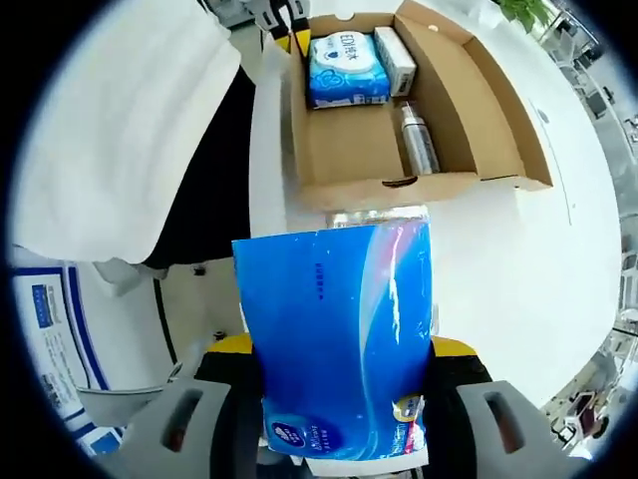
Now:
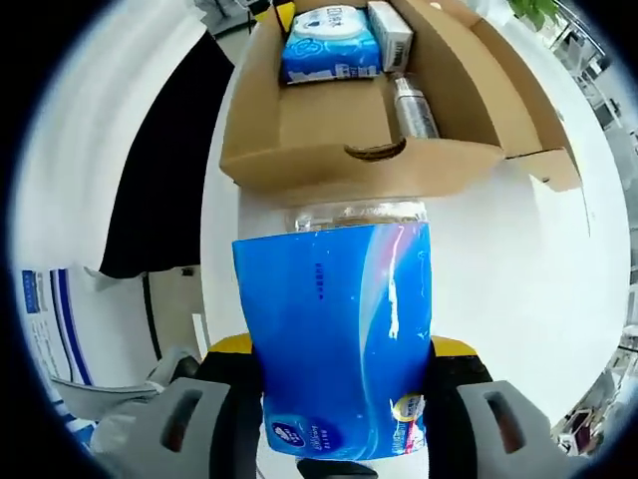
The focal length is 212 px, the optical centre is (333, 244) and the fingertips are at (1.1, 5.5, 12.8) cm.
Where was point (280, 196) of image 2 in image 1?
[314, 200]
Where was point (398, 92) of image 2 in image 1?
[404, 120]
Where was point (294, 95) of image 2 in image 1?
[319, 118]
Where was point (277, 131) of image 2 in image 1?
[309, 152]
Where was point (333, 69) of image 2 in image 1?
[351, 98]
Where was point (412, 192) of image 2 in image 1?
[417, 199]
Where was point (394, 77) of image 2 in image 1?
[401, 104]
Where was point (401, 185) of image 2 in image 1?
[408, 195]
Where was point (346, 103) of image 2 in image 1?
[362, 128]
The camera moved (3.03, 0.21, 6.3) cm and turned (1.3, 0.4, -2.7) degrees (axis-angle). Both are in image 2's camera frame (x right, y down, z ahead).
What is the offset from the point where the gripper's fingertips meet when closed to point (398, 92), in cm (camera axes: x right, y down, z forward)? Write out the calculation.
In image 1: (404, 120)
Lens distortion: too large to triangulate
Depth: about 15.4 cm
Right of the camera: about 6.1 cm
Down from the camera: about -14.3 cm
From the fingertips = (right, down, depth) - fingertips = (6.1, -14.3, 15.4) - (1.1, 5.5, 12.8) = (5.0, -19.8, 2.6) cm
If I closed now, would that point be between the fingertips? no
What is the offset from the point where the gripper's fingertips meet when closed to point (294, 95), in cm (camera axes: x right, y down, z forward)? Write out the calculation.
In image 1: (319, 118)
Lens distortion: too large to triangulate
Depth: about 18.7 cm
Right of the camera: about -4.3 cm
Down from the camera: about -16.4 cm
From the fingertips = (right, down, depth) - fingertips = (-4.3, -16.4, 18.7) - (1.1, 5.5, 12.8) = (-5.4, -21.9, 5.9) cm
If I closed now, would that point be between the fingertips? no
